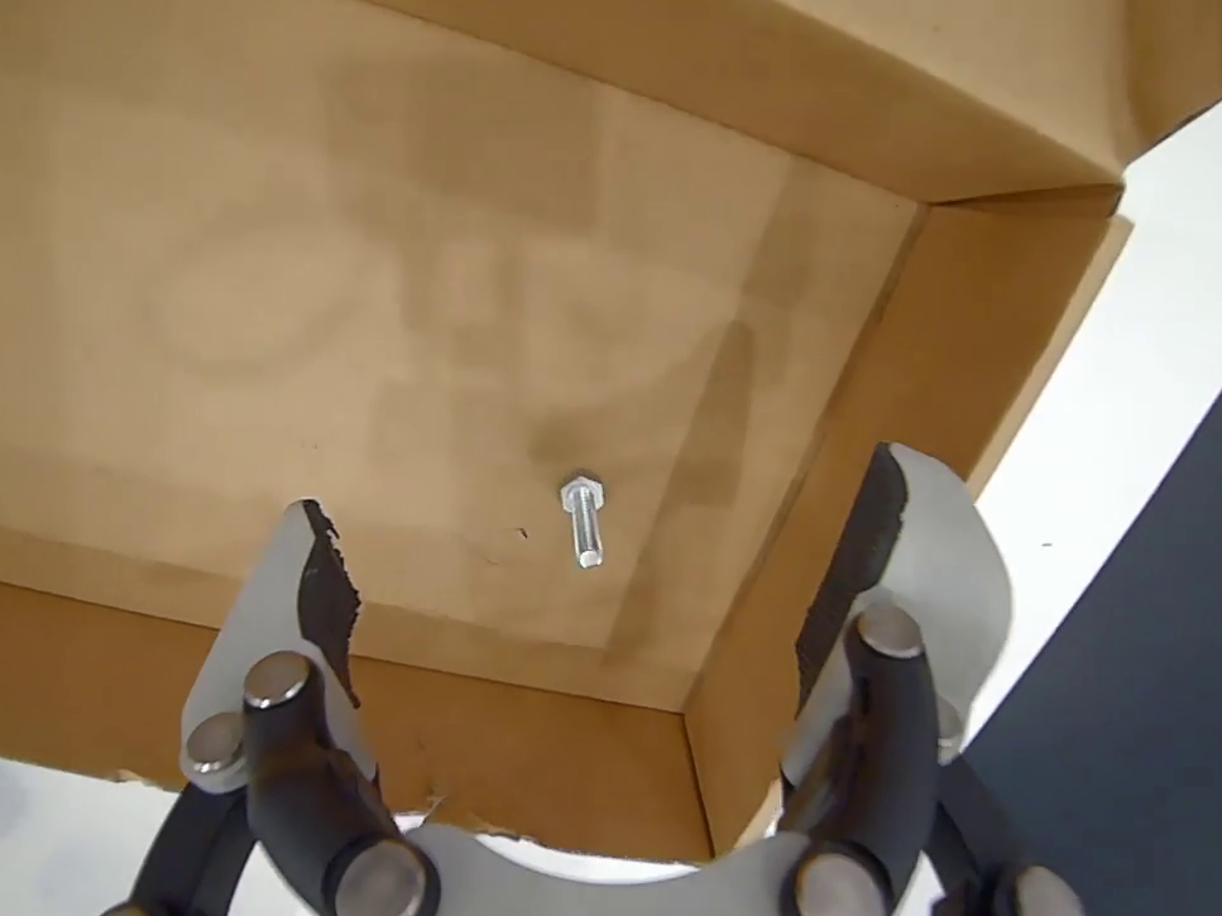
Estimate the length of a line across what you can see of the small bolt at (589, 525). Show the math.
True size ≈ 3.1 cm
Edge pixels: (577, 474), (599, 565)
Size in the image = sqrt((599 - 577)^2 + (565 - 474)^2) = 94 px
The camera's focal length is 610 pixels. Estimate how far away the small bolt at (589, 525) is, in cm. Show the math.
Depth = focal length * true size / size in the image = 610 * 3.1 / 94 = 20.1 cm
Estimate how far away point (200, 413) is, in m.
0.185
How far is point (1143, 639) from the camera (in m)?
0.701
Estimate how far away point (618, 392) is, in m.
0.187
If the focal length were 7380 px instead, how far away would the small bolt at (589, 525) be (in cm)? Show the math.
Depth = focal length * true size / size in the image = 7380 * 3.1 / 94 = 243.4 cm
